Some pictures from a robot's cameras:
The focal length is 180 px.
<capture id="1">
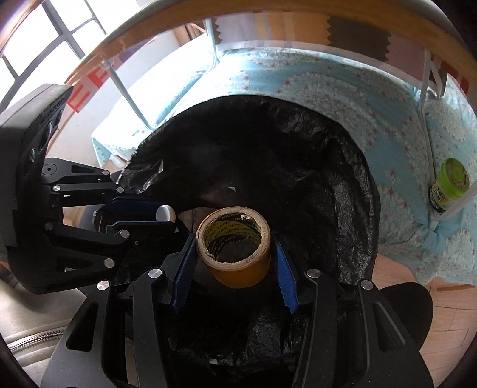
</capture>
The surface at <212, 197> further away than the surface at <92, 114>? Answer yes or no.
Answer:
No
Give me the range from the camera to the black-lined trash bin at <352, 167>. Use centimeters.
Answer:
10.6
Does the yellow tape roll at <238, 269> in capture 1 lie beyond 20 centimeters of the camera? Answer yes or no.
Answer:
No
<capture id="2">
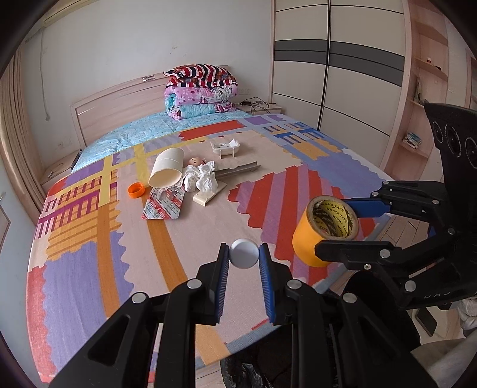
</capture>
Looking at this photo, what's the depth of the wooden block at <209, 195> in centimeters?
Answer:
26.6
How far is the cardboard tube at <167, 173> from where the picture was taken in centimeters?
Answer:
25.9
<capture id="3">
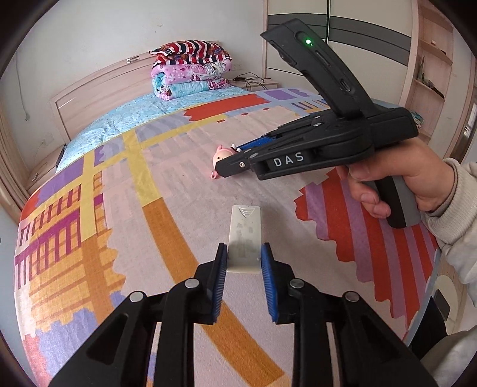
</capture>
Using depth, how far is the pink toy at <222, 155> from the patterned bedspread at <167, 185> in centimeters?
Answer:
7.0
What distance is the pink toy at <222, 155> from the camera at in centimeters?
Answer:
18.9
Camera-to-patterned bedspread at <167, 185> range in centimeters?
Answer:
19.3
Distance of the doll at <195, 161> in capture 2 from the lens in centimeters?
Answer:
30.4
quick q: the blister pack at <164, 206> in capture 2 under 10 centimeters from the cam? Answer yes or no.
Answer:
No
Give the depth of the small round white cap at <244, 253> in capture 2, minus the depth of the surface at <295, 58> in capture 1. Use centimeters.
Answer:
-27.3
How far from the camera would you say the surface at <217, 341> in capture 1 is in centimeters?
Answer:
11.3
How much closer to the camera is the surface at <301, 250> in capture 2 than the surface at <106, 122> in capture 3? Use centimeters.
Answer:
95.0
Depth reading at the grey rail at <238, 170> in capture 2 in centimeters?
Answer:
30.3
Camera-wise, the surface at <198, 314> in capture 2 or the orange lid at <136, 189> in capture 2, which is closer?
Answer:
surface at <198, 314> in capture 2
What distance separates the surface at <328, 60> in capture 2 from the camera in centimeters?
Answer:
128.8
